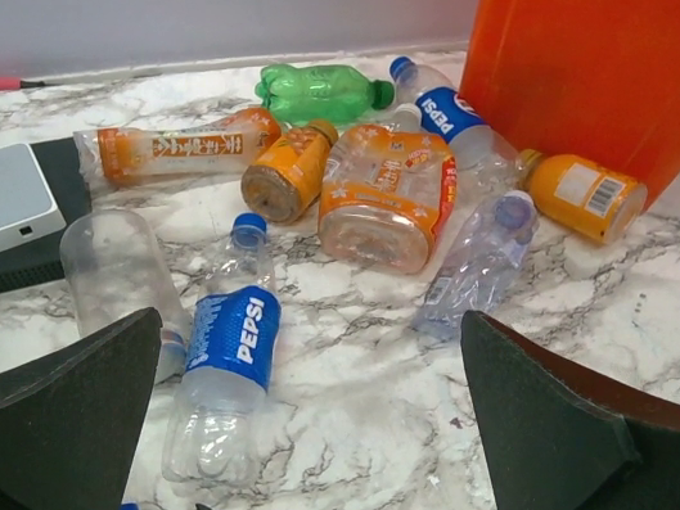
Input: how wide would u say the orange-labelled bottle at [588, 197] is
(in millimetres) Tell me briefly.
Output: Probably around 61 mm.
Input: How long does the orange-labelled bottle at [588, 197] measure from end to end? (in millimetres) Tell me briefly.
Output: Maybe 110 mm.
